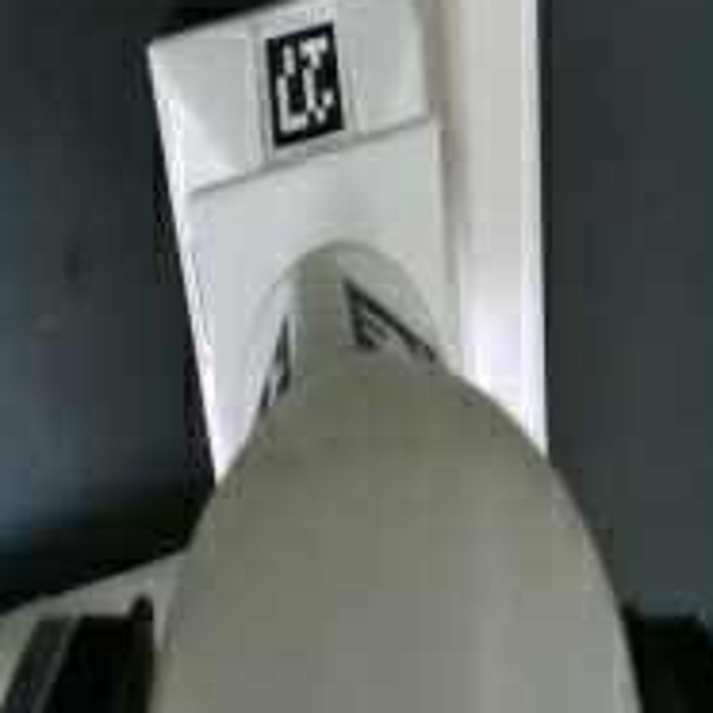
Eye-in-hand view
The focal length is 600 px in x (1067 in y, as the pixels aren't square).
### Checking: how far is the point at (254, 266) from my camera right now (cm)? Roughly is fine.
13 centimetres.

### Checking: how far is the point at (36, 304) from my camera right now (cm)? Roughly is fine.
19 centimetres.

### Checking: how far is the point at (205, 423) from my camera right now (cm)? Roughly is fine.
21 centimetres.

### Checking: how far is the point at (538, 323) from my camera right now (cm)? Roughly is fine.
18 centimetres.

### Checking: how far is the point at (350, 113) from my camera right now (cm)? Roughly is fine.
17 centimetres.

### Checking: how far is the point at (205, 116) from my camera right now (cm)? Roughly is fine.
17 centimetres.

